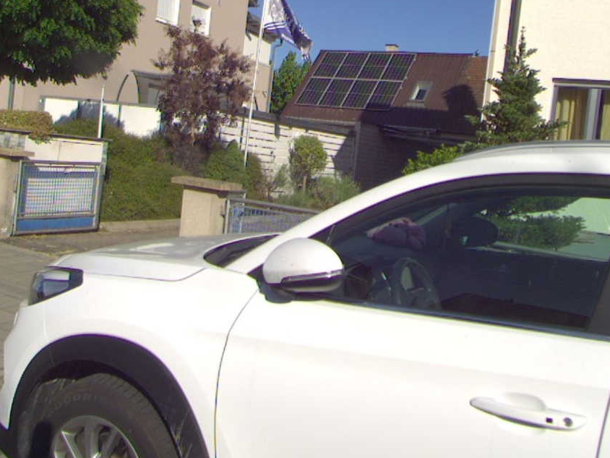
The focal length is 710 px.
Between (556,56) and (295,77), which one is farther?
(295,77)

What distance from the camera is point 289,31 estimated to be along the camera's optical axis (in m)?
13.8

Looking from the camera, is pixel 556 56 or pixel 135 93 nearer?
pixel 556 56

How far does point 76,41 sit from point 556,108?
7.20 m

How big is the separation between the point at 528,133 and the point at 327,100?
886 inches

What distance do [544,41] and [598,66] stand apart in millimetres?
865

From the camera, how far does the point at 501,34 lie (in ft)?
37.0

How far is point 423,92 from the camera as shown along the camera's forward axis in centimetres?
3083

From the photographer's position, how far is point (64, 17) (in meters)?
9.02

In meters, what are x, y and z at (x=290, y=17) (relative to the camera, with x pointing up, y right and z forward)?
(4.01, -0.29, 13.80)

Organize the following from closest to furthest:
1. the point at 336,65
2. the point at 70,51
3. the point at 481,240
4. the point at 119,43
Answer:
1. the point at 481,240
2. the point at 70,51
3. the point at 119,43
4. the point at 336,65

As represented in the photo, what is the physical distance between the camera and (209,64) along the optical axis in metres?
11.7

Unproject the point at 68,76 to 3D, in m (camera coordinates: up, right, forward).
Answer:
(2.26, -3.64, 10.64)

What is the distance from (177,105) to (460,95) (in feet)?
57.8

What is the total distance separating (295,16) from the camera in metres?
13.8

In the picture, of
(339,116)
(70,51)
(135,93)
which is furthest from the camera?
(339,116)

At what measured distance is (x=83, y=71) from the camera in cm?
1090

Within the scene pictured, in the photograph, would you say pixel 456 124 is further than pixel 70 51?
Yes

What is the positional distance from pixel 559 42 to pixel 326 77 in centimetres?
2007

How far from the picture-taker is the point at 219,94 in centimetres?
1278

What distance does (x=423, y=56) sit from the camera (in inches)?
1167

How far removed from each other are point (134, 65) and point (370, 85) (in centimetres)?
1235

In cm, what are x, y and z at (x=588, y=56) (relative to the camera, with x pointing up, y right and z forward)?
(249, 422, 1070)
